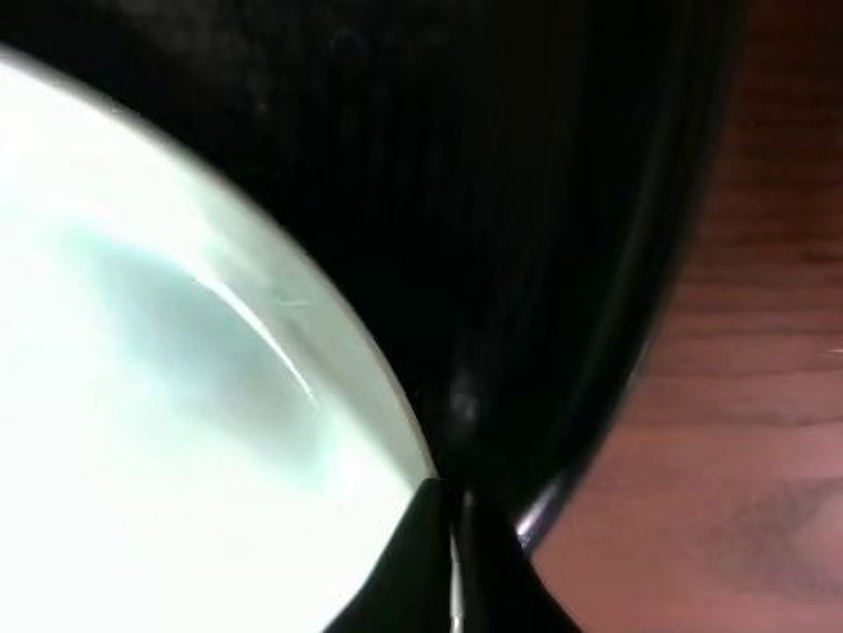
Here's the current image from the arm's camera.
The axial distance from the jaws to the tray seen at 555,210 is 3.3 centimetres.
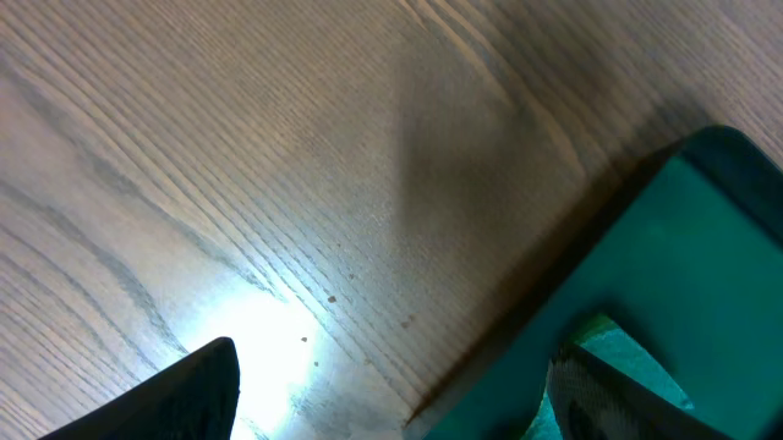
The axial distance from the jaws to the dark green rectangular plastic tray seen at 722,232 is 15.0 centimetres.
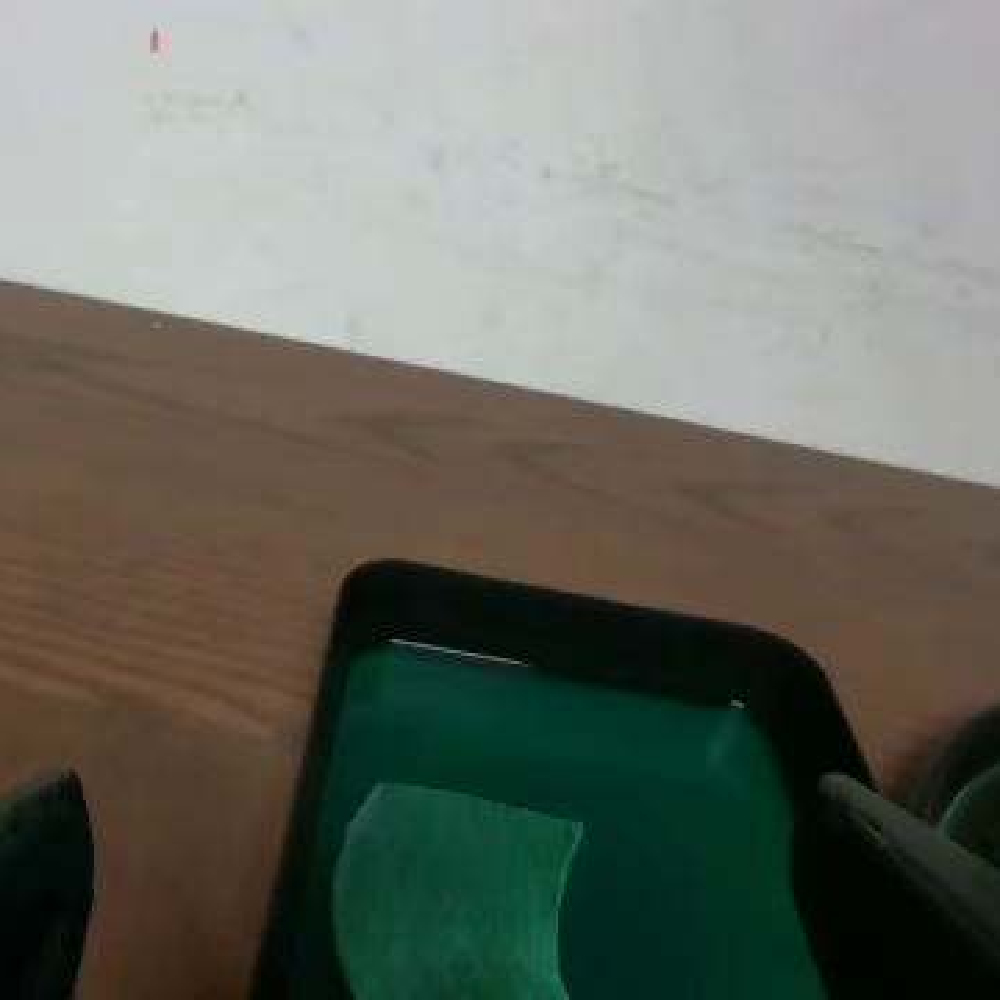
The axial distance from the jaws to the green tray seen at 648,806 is 16.9 centimetres.
